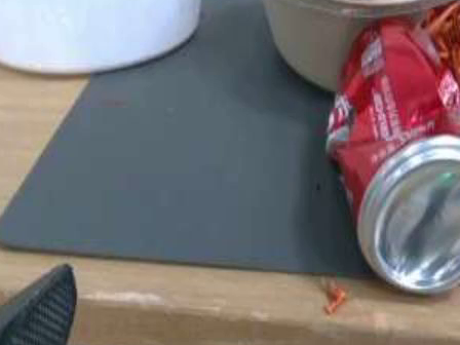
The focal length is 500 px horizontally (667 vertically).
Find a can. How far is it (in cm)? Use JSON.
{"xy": [418, 182], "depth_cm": 18.8}
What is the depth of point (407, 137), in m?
0.190
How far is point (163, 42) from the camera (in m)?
0.389
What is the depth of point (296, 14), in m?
0.323
